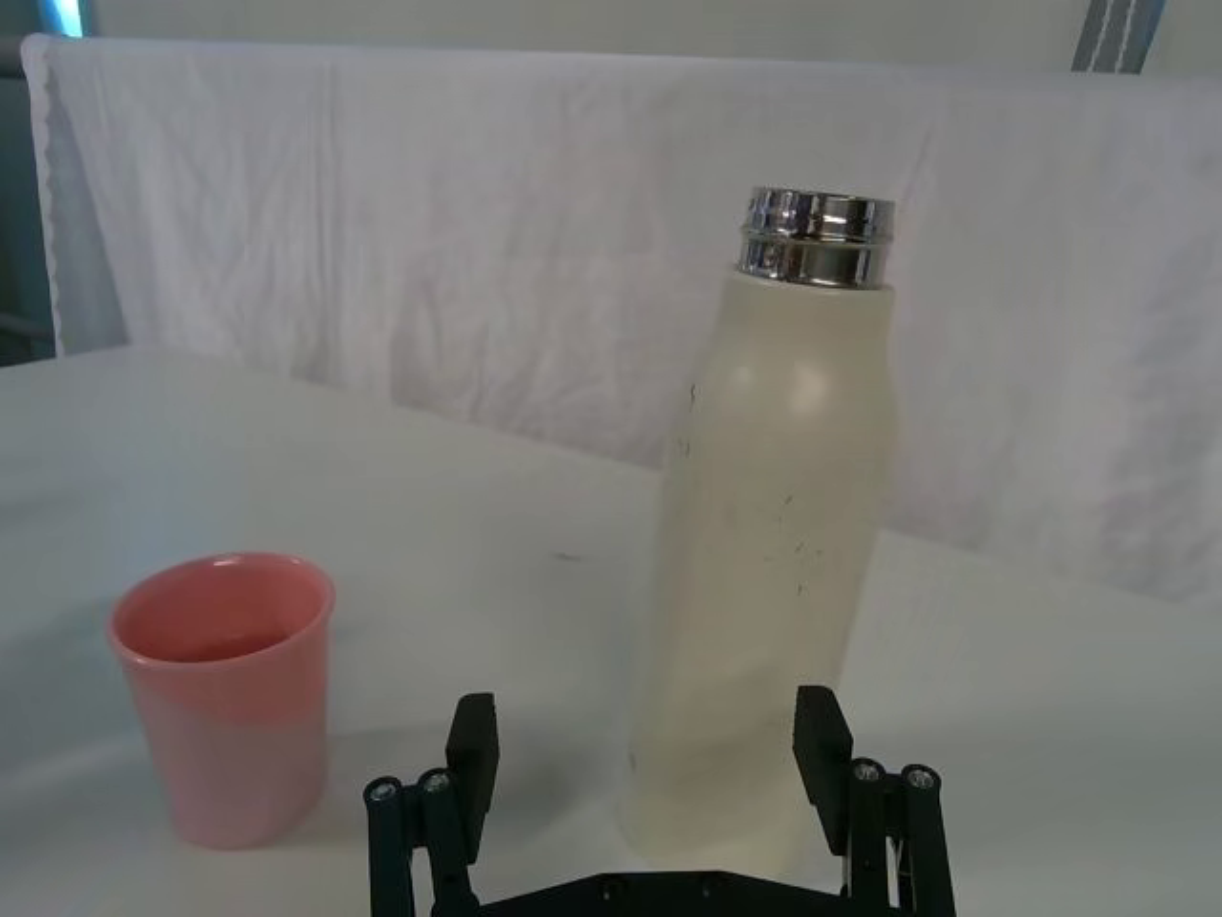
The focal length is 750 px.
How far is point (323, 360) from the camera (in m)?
0.807
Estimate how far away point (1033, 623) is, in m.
0.438
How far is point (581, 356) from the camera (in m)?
0.675
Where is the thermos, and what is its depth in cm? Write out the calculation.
Location: (774, 516)
Endpoints: (661, 516), (872, 549)
Size in the image = √((872 - 661)² + (549 - 516)²) = 214 px
Actual size ≈ 6.3 cm
Distance from the camera = focal length × actual size / size in the image = 750 × 6.3 / 214 = 22.1 cm
